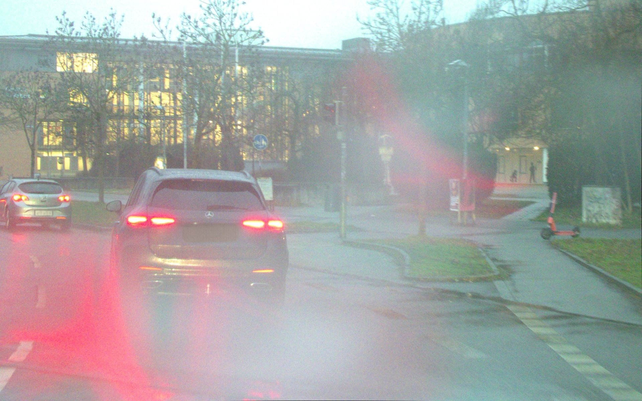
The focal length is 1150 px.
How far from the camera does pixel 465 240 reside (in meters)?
23.9

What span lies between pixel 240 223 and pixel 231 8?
89.0 ft

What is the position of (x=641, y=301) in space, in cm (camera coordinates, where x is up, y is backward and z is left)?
(-128, -1409, -397)

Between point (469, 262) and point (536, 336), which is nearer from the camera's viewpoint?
point (536, 336)

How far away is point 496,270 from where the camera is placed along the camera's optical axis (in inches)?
706

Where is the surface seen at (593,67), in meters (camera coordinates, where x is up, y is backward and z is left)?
(3.89, -34.73, -8.32)

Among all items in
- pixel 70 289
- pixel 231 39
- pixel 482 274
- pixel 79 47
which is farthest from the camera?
pixel 79 47

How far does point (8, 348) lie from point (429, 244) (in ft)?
46.9

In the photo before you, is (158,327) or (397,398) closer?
(397,398)

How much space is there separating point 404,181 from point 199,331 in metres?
41.9

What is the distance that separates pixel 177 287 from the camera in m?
11.4

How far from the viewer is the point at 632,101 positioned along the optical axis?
1398 inches

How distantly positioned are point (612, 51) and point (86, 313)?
2656 cm

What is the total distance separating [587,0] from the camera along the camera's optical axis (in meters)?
37.3

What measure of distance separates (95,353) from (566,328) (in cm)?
477

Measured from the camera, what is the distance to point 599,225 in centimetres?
2873

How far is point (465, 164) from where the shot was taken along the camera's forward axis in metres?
37.5

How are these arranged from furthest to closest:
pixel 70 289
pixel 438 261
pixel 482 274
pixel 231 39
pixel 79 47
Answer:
1. pixel 79 47
2. pixel 231 39
3. pixel 438 261
4. pixel 482 274
5. pixel 70 289

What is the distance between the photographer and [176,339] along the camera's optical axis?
11396 mm

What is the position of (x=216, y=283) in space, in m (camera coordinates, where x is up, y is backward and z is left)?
(-0.87, -11.51, 1.03)

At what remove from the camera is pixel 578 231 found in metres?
25.4

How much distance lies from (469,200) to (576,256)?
10414 mm

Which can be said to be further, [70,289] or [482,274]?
[482,274]
